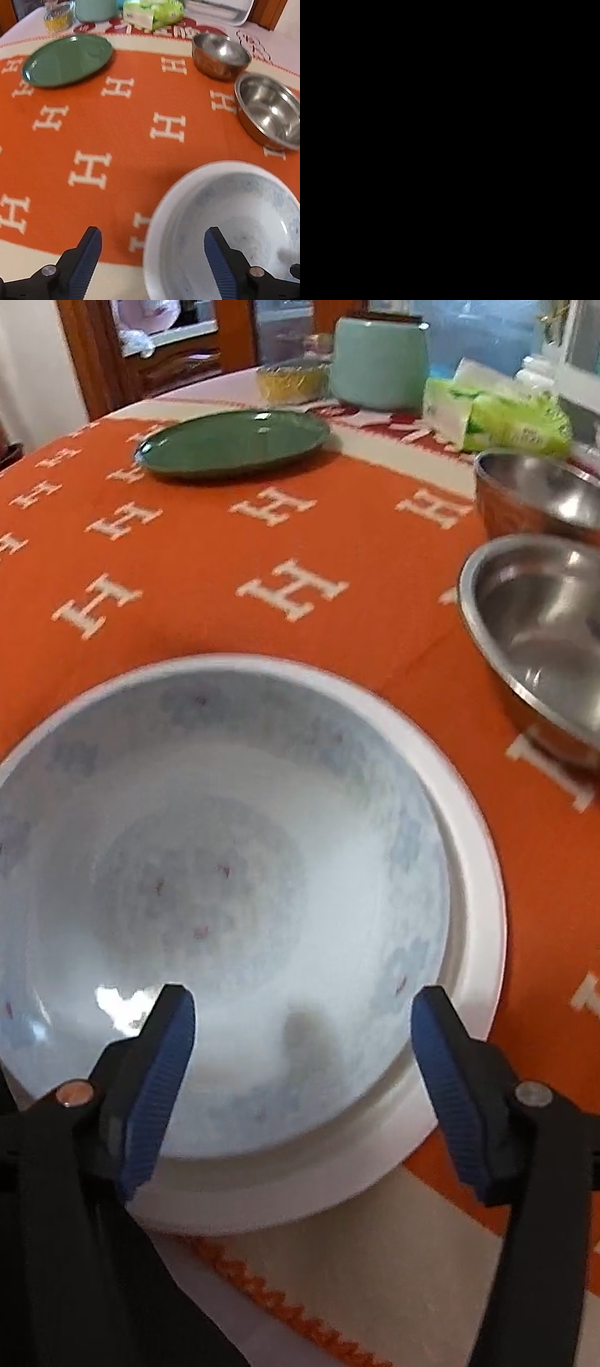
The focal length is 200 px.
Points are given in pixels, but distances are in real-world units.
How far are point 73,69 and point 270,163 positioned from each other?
355mm

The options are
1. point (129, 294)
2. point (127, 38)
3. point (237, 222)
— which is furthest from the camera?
point (127, 38)

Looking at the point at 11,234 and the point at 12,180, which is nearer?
the point at 11,234

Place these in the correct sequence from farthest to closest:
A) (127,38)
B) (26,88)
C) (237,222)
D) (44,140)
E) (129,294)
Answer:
(127,38) → (26,88) → (44,140) → (237,222) → (129,294)

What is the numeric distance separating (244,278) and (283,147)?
23.8 centimetres

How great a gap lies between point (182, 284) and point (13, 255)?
0.192 meters

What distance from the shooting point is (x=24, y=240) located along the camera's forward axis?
0.604 ft

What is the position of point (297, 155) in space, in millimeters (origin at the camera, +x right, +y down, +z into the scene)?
(245, 1, 277)

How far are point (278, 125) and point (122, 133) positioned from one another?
25.6 centimetres

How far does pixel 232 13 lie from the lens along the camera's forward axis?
1.560 ft

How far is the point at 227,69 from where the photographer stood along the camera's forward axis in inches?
11.78

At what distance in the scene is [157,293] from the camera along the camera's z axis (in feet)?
0.514

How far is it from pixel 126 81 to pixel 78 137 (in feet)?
0.416

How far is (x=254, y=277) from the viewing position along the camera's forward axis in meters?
0.063

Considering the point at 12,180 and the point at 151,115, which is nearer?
the point at 12,180

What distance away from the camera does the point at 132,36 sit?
1.331 feet

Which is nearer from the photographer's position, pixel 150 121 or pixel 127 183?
pixel 127 183

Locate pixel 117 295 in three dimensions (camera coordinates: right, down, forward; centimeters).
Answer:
(-3.3, 14.5, 16.5)

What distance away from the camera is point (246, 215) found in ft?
0.704

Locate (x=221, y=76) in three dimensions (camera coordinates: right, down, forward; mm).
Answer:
(121, -130, 321)

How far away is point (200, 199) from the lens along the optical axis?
0.213 m

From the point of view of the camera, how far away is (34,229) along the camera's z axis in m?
0.192

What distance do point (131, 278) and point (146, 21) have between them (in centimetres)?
49.3
